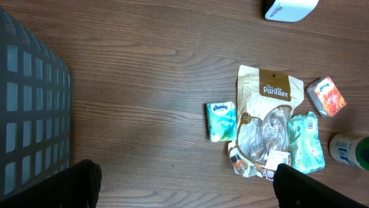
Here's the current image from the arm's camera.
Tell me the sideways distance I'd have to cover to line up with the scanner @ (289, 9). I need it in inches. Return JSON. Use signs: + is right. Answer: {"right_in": 8.2}
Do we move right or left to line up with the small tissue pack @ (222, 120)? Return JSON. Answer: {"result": "right"}
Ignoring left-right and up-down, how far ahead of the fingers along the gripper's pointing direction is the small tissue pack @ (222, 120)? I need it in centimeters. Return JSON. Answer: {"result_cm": 23.9}
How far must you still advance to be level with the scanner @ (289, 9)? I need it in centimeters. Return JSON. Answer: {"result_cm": 35.0}
